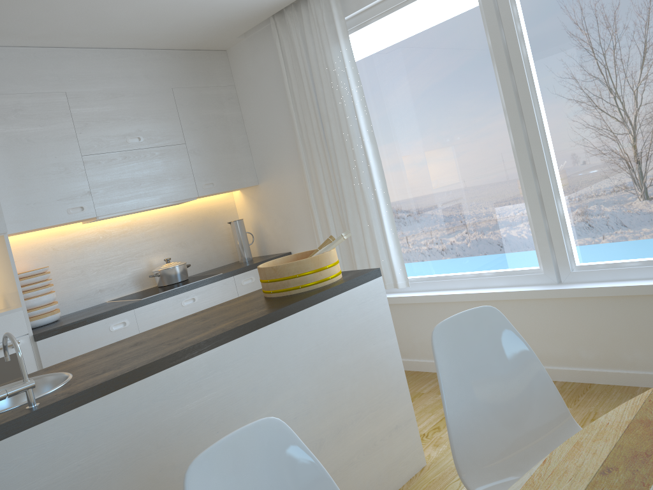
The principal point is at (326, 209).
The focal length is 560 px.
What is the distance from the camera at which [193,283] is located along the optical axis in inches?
156

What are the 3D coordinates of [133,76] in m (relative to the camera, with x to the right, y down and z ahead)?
(-1.40, -0.97, 4.10)

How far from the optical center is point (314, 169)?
13.7 ft

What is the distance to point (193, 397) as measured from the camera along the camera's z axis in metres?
1.87

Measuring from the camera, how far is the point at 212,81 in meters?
4.57

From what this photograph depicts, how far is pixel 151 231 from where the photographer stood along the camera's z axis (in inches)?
174

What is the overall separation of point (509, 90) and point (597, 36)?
1.68 feet

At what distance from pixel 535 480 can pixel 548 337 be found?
2333 millimetres

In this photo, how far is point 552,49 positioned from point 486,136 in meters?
0.60

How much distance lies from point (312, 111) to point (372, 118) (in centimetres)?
45

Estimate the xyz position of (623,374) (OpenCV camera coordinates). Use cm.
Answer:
(155, 86, 295)

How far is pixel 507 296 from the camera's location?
3.28 metres

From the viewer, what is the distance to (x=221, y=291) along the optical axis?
411 centimetres

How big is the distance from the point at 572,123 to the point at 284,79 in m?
2.08

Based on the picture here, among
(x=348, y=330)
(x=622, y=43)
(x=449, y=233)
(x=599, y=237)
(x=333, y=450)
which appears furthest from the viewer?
(x=449, y=233)

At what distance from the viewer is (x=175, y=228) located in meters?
4.58

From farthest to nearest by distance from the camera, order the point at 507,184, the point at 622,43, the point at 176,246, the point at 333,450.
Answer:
the point at 176,246 > the point at 507,184 > the point at 622,43 > the point at 333,450

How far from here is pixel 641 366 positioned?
9.48ft

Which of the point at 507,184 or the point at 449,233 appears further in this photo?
the point at 449,233

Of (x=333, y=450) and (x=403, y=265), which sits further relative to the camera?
(x=403, y=265)

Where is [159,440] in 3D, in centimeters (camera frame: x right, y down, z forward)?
(-52, 73, 177)

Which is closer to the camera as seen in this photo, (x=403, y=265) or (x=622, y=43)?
(x=622, y=43)

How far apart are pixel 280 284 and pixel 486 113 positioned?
168 centimetres
